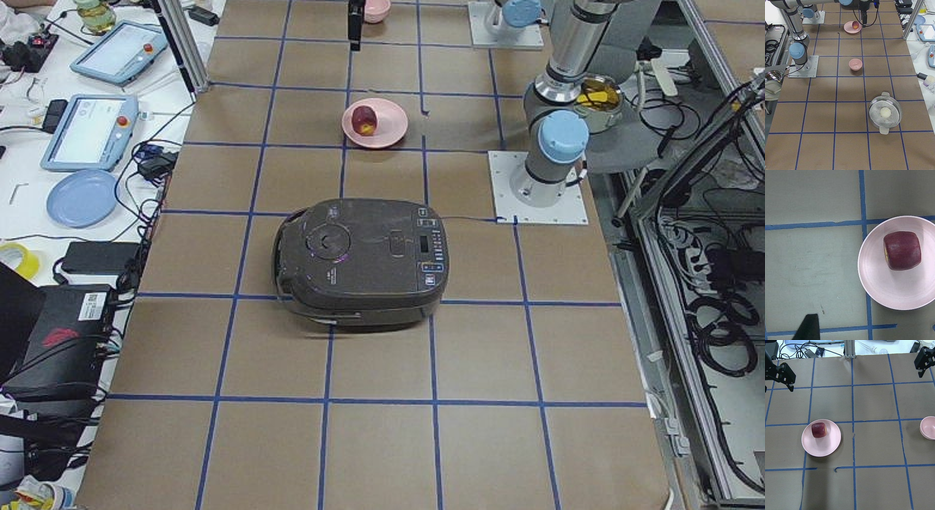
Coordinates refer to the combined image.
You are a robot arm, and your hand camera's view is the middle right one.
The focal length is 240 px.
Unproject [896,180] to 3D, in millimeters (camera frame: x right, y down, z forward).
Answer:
(94, -149, 473)

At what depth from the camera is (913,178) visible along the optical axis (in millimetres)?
471

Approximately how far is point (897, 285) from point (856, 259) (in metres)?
0.10

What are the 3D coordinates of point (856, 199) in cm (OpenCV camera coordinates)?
(1.4, -11.3, 48.5)

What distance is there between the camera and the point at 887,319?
1.740 feet

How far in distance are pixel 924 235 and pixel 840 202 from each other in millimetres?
185

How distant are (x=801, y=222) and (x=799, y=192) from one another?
0.200ft

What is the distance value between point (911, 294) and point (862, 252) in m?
0.14

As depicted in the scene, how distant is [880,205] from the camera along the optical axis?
484mm

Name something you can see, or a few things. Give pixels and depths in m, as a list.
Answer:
- dark red blocky apple (901, 250): 0.418 m

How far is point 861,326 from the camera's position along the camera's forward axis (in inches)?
21.14

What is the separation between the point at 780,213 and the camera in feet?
1.64

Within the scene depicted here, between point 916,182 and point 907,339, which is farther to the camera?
point 907,339

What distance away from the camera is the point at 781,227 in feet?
1.65

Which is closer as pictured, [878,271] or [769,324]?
[878,271]

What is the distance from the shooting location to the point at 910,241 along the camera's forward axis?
42.0 cm

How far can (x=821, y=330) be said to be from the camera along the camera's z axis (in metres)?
0.54

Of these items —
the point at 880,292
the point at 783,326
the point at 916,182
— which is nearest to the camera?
the point at 916,182
